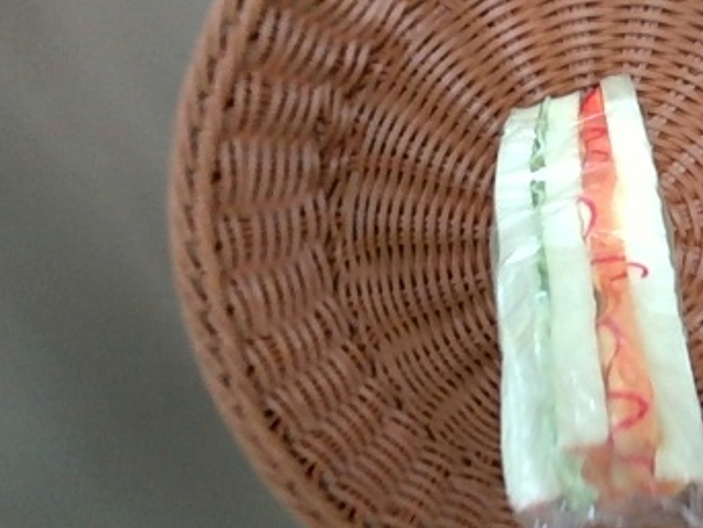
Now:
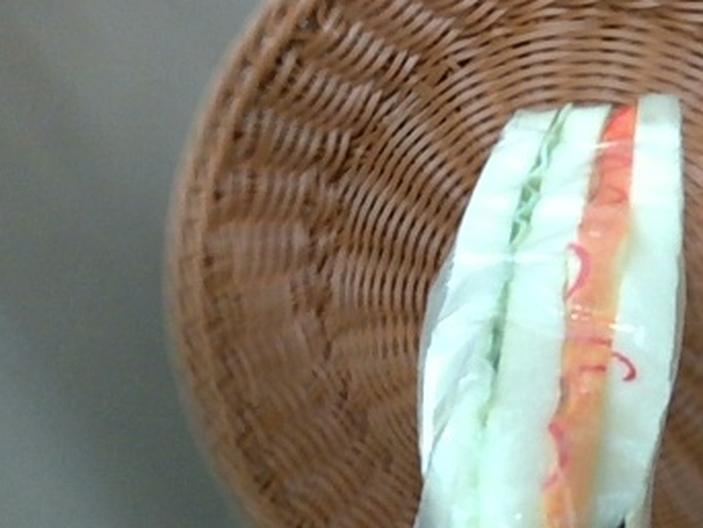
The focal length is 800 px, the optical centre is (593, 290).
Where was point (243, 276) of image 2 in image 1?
[251, 196]
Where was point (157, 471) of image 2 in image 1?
[136, 415]
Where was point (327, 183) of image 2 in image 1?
[342, 100]
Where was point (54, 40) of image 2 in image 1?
out of view
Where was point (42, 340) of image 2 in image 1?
[3, 269]
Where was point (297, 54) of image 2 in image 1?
out of view
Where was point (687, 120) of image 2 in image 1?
out of view
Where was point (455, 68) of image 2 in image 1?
out of view
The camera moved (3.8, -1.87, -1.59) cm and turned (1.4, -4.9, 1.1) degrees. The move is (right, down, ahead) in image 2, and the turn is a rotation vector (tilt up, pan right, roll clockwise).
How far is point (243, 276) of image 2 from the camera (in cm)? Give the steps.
In image 1: (251, 196)
Lens distortion: small
Without the rotation = (251, 196) rotated by (-1.4, 4.9, -1.1) degrees = (328, 224)
Disparity in x = 328 - 243 = 85 px
Pixels from centre = 328 - 593 = -265 px
Depth = (focal length × move right - pixels from centre × move ahead) / disparity = (800 × 3.8 - (-265) × (-1.59)) / 85 = (3040 - 421.35) / 85 = 2618.65 / 85 = 30.8 cm
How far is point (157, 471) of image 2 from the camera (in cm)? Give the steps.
In image 1: (136, 415)
Lens distortion: small
Without the rotation = (136, 415) rotated by (-1.4, 4.9, -1.1) degrees = (224, 437)
Disparity in x = 224 - 157 = 67 px
Pixels from centre = 224 - 593 = -369 px
Depth = (focal length × move right - pixels from centre × move ahead) / disparity = (800 × 3.8 - (-369) × (-1.59)) / 67 = (3040 - 586.71) / 67 = 2453.29 / 67 = 36.6 cm
